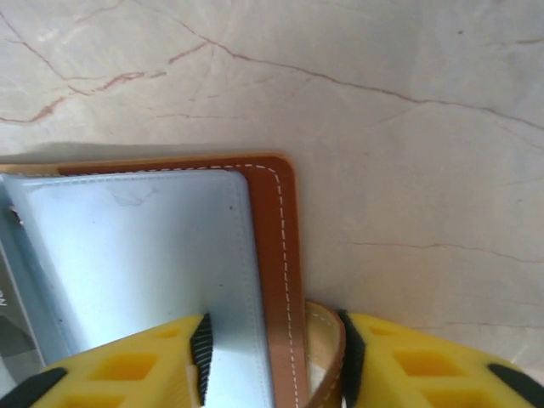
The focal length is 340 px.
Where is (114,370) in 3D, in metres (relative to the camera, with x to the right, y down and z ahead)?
(-0.032, 0.034, 0.068)

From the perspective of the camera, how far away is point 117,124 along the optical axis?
0.263ft

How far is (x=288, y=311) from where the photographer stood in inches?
3.57

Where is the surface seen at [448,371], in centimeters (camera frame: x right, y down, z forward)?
(3.4, 3.2, 6.3)

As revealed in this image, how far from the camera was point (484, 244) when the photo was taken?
0.247 feet

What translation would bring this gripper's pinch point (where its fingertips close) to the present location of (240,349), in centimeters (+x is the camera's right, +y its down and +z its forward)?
(-1.0, 0.7, 0.5)

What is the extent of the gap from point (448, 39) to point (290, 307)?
0.07 metres

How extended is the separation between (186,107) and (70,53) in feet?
0.10

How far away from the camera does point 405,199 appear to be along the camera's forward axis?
0.07 meters

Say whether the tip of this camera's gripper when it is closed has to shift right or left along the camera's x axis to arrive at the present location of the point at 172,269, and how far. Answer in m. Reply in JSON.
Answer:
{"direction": "left", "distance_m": 0.028}

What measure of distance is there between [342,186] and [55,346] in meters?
0.10

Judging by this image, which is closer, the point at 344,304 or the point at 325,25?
the point at 325,25

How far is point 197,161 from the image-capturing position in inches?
3.11

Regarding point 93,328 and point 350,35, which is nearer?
point 350,35

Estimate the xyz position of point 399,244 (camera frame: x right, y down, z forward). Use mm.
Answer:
(31, 9, 79)

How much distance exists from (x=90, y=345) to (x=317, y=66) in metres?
0.11

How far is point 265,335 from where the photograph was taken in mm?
95

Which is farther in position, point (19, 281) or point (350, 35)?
point (19, 281)

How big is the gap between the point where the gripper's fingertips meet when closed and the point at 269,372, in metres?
0.02

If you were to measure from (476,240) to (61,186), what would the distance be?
103 millimetres

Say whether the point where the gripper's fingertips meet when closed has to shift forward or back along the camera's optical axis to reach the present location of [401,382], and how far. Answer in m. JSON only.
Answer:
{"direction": "back", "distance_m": 0.036}

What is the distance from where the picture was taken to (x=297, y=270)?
0.280 feet

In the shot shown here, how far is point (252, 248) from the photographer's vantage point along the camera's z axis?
0.08 metres

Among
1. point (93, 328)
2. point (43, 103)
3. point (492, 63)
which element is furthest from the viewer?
point (93, 328)

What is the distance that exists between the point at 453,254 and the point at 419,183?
0.02 meters

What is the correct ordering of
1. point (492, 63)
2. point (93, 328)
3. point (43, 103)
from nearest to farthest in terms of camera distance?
point (492, 63) < point (43, 103) < point (93, 328)

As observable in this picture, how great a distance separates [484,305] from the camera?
0.08 m
